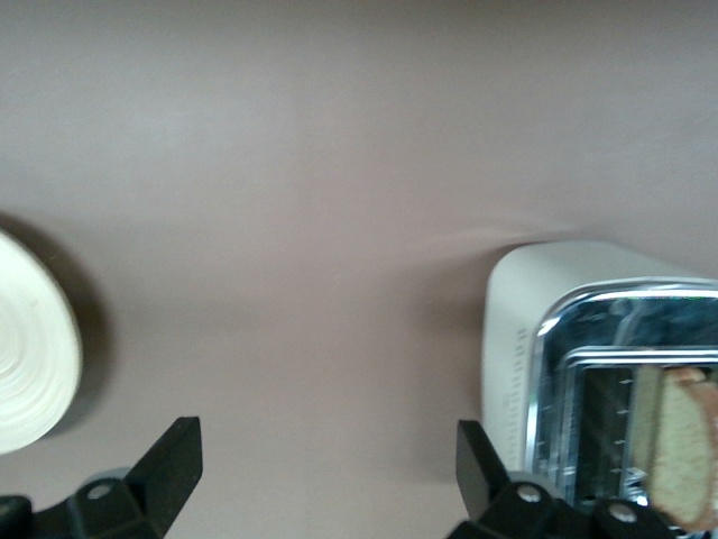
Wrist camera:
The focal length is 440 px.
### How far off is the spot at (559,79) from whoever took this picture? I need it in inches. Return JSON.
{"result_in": 16.5}

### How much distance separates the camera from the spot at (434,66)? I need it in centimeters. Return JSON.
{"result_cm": 42.3}

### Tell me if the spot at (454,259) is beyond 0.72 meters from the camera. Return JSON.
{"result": false}

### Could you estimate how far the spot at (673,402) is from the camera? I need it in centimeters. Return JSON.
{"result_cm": 28.5}

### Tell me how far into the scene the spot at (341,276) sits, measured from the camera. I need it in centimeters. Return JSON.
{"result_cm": 47.8}

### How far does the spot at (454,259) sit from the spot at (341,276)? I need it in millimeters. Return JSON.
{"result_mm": 124}

